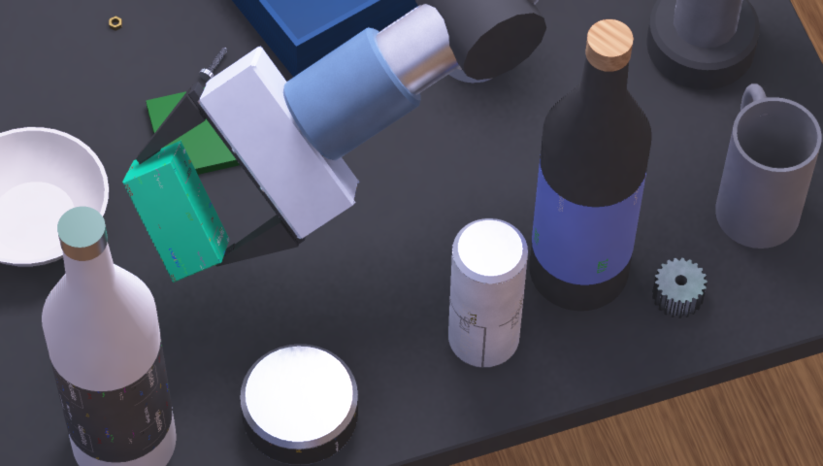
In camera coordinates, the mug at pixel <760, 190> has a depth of 1.83 m.
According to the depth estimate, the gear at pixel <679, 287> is 1.86 m from the camera.
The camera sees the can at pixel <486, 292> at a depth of 1.75 m.
